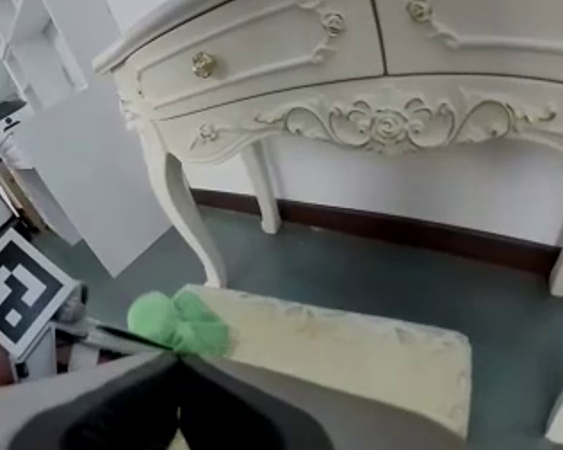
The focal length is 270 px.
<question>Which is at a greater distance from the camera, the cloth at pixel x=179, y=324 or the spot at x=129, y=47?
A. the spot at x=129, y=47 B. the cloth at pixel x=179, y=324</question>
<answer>A. the spot at x=129, y=47</answer>
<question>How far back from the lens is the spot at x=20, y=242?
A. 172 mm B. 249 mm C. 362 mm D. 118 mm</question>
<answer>D. 118 mm</answer>
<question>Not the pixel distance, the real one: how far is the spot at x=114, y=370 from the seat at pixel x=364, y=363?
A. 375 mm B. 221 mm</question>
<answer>B. 221 mm</answer>
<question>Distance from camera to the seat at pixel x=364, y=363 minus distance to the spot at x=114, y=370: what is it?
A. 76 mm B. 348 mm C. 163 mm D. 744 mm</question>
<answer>C. 163 mm</answer>
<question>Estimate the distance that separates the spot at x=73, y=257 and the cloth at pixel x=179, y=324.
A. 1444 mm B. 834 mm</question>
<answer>A. 1444 mm</answer>
